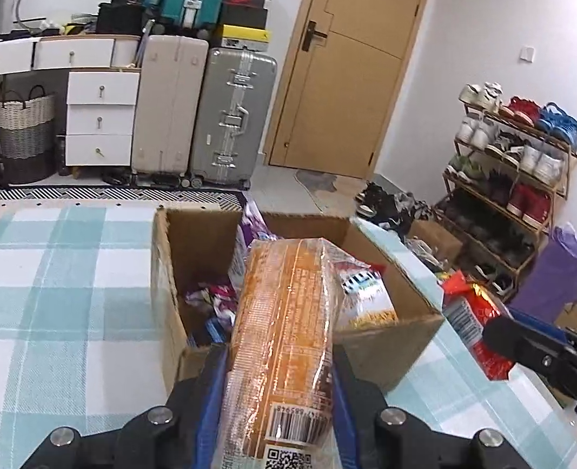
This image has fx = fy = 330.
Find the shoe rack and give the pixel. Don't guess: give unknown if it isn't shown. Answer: (509, 171)
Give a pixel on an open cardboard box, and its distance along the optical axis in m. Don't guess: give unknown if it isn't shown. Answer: (395, 354), 0.28 m
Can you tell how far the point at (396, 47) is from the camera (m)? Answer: 2.81 m
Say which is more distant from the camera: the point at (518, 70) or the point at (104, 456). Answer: the point at (518, 70)
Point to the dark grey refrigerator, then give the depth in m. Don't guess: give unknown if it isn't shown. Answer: unknown
